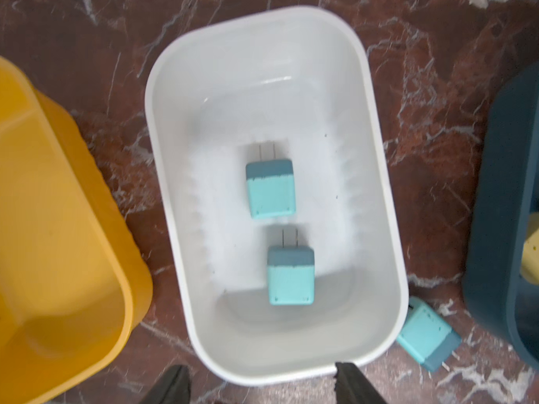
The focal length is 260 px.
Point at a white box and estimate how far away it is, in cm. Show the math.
Position in the image: (386, 223)
Edge pixels: (243, 17), (312, 376)
Apparent size = √((312 - 243)² + (376 - 17)²) = 366 px
True size ≈ 24.8 cm
Distance = focal length × true size / apparent size = 260 × 24.8 / 366 = 17.6 cm
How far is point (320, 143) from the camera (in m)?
0.250
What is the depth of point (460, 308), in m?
0.252
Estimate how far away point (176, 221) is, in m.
0.195
